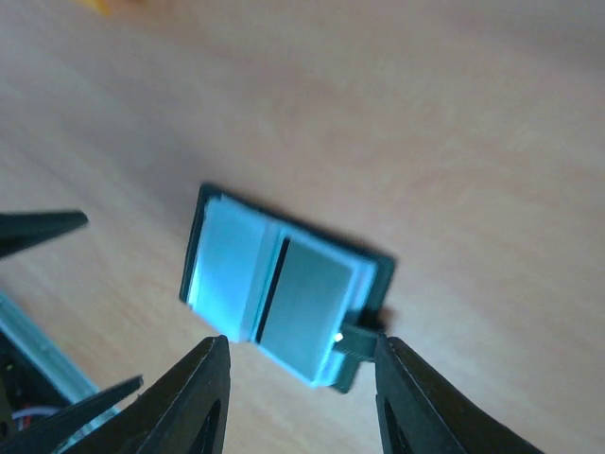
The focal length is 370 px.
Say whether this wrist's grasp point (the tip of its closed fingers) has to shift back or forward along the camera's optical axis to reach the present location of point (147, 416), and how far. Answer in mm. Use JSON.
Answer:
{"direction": "back", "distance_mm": 38}

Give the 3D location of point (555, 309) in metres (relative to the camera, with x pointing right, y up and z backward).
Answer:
(0.137, -0.046, -0.197)

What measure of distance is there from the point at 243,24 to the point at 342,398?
0.270 metres

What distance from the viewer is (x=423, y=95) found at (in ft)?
0.691

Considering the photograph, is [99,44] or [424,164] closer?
[424,164]

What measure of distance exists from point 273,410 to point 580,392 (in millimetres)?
202

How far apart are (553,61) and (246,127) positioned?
184 mm

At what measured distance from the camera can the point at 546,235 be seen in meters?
0.194

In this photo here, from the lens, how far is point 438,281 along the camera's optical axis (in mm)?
222

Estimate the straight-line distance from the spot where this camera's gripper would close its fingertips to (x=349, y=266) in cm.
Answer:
13.5

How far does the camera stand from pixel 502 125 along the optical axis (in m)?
0.196

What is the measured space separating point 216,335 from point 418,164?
0.207 metres

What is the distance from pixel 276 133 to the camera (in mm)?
255

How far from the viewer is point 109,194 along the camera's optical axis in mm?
339

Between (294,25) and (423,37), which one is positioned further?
(294,25)

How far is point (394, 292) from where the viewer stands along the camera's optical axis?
0.234 metres

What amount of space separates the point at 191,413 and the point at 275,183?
0.201 meters

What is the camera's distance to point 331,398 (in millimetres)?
266

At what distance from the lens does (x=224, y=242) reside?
0.274 metres

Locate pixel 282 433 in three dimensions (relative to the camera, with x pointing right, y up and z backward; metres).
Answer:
(-0.014, -0.164, -0.290)

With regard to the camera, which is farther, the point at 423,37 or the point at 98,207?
the point at 98,207

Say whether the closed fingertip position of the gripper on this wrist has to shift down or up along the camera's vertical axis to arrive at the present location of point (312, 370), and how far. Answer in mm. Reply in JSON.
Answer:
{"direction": "down", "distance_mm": 63}

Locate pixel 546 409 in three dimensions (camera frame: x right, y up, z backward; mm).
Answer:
(138, -103, -205)

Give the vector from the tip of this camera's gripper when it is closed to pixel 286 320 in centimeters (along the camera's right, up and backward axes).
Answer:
(-0.9, -3.2, -15.9)

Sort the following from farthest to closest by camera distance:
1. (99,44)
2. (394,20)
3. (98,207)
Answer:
1. (98,207)
2. (99,44)
3. (394,20)

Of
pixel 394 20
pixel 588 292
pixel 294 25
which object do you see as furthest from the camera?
pixel 294 25

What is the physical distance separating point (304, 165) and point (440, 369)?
0.507 feet
